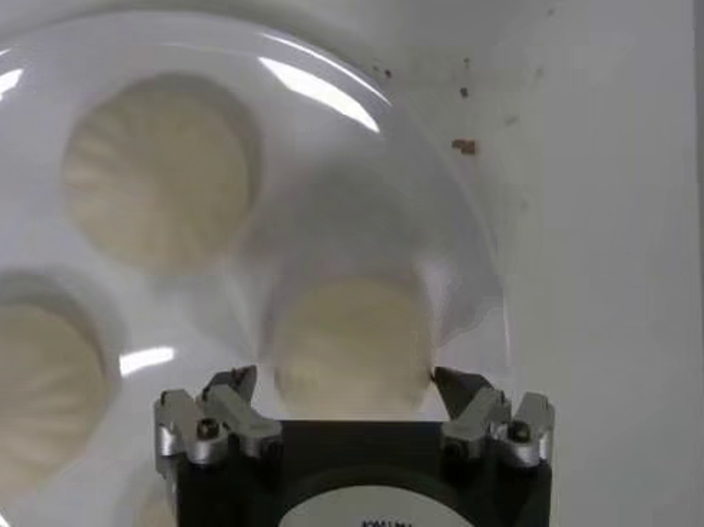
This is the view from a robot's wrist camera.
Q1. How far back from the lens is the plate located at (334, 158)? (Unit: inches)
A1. Roughly 9.2 in.

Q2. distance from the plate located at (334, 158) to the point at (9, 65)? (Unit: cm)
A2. Straight line: 14.8 cm.

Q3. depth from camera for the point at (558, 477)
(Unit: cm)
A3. Its depth is about 27.8 cm.

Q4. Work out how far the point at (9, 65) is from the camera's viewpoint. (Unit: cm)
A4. That's 19.1 cm.

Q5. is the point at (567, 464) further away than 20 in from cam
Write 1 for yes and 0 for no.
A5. 0

